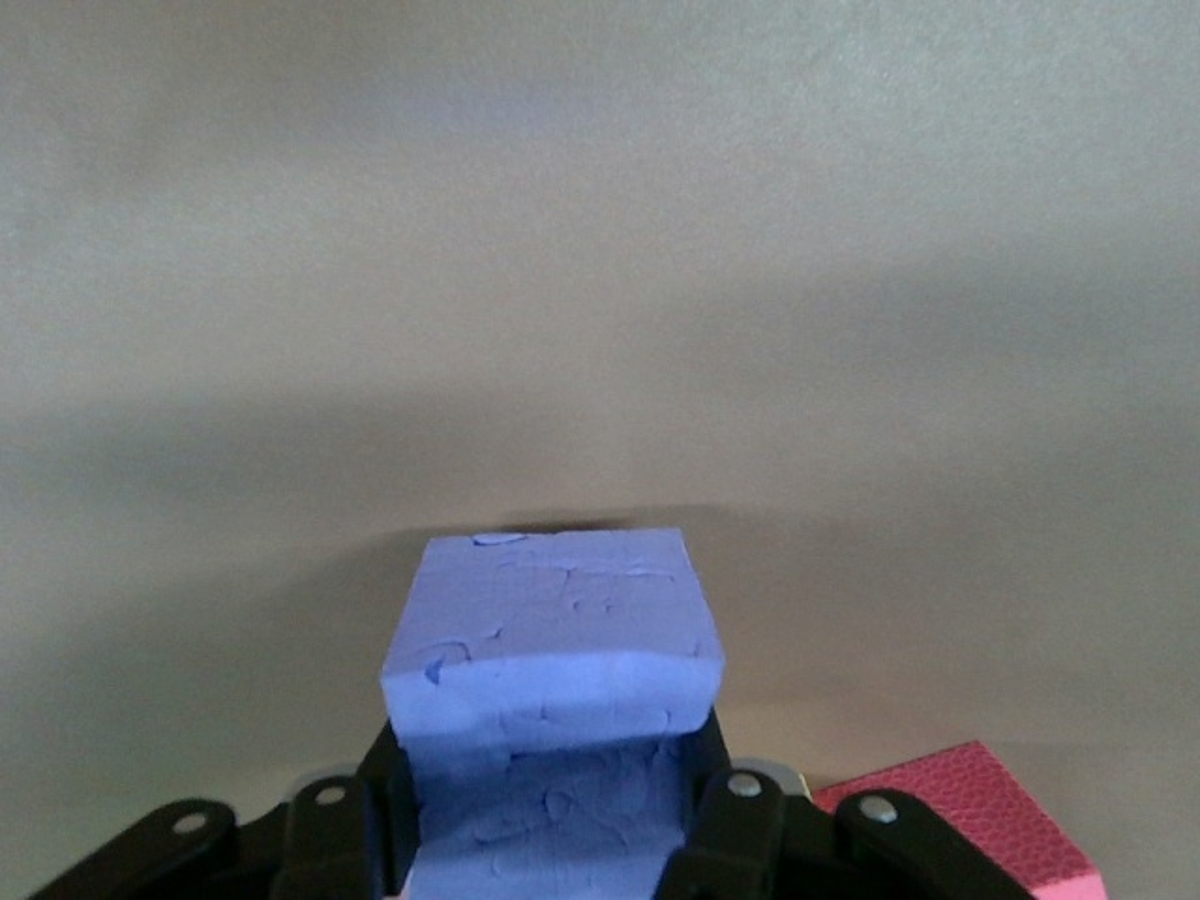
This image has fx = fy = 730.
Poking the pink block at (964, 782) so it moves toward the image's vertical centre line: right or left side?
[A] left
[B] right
B
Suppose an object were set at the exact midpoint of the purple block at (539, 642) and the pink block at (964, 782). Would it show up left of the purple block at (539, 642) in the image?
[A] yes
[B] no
B
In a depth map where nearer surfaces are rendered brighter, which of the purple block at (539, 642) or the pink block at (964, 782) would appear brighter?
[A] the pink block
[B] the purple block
B
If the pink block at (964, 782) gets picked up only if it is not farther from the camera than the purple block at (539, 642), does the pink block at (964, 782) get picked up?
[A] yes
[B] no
B
